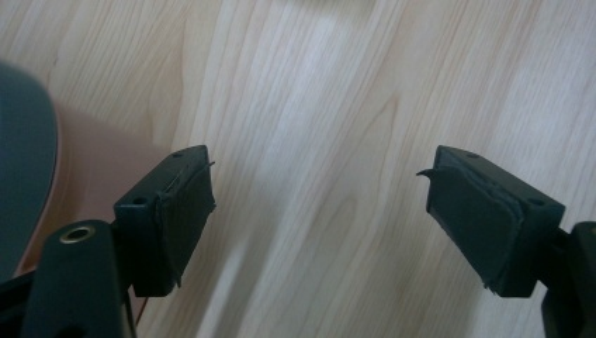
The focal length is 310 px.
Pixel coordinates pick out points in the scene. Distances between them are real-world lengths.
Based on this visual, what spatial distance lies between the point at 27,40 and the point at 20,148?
0.695 feet

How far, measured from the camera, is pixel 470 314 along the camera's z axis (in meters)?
0.117

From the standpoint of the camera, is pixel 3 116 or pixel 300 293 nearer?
pixel 3 116

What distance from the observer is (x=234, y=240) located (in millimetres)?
150

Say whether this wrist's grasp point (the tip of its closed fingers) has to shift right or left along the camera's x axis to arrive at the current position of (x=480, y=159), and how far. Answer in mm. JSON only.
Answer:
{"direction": "right", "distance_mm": 43}

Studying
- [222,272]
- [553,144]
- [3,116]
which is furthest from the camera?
[222,272]

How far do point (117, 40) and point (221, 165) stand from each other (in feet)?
0.395

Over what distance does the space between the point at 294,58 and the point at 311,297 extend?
4.60 inches

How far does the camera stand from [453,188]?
0.092 meters

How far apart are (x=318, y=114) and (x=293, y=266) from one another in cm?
7.3

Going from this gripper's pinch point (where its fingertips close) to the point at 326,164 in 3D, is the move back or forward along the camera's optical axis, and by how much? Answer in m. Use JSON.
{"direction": "forward", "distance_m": 0.032}

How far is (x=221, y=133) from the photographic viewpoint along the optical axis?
0.163 meters

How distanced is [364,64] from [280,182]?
0.070 meters

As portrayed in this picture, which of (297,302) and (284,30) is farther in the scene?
(284,30)

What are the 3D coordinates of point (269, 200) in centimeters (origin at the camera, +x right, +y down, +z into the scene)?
(-1.4, 1.5, 14.9)

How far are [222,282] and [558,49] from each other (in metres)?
0.179

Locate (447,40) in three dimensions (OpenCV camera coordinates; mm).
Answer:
(68, -59, 138)

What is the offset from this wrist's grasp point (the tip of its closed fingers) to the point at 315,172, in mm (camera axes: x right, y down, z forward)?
(-2, 0, 33)

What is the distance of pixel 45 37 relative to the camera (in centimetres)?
22.0

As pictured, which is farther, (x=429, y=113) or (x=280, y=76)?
(x=280, y=76)

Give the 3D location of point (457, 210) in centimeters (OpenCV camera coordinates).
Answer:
(4.7, 1.2, 9.0)

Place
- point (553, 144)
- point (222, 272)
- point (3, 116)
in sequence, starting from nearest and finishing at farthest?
point (3, 116), point (553, 144), point (222, 272)

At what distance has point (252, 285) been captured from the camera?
0.144 meters

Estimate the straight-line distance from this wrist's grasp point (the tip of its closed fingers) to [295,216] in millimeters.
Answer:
39

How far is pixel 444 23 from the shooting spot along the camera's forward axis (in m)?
0.139

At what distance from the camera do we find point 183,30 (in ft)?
0.600

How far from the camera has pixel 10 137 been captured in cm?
8.0
